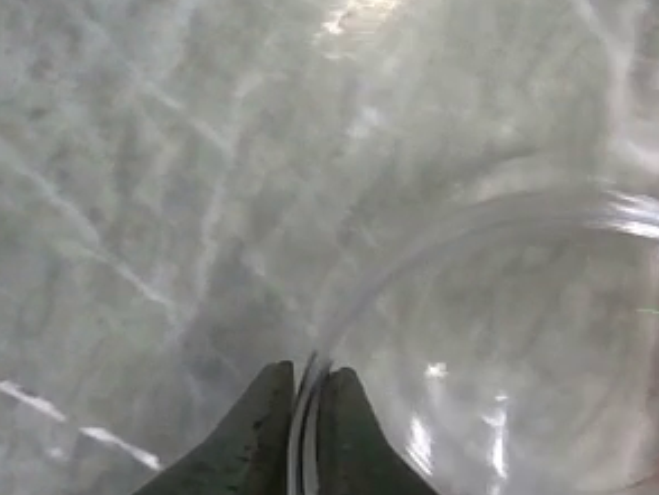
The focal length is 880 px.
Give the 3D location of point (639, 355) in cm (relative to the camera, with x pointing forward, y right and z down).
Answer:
(19.6, 7.0, 2.4)

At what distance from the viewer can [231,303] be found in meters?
0.18

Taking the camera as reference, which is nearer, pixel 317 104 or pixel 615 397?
pixel 317 104

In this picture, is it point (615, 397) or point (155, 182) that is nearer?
point (155, 182)

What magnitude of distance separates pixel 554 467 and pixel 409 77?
96 millimetres

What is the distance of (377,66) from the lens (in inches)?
6.80

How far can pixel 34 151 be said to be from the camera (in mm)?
168

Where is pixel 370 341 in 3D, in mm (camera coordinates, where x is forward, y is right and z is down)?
(187, 9, 20)

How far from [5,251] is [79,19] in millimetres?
47

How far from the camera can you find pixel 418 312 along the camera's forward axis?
7.34 inches

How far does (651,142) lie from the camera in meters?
0.18

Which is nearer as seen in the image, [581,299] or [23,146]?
[23,146]

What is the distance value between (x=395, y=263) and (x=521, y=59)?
0.157 feet

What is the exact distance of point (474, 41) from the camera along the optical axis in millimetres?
174

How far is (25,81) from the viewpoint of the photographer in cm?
16.5

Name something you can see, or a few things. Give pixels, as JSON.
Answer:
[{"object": "clear plastic cup", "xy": [610, 397]}]

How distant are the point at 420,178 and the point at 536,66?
3.2cm

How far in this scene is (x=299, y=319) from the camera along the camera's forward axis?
0.18m
